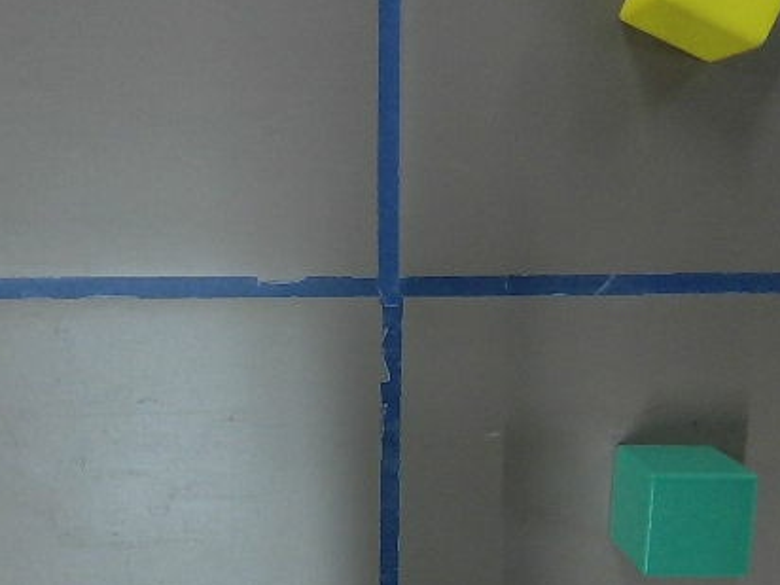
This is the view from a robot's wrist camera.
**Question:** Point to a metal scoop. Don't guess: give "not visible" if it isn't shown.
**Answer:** not visible

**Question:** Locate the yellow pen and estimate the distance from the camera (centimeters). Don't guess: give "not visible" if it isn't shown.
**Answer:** not visible

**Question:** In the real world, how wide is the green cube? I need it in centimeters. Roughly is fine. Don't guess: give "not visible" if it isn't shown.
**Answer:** Approximately 7 cm.

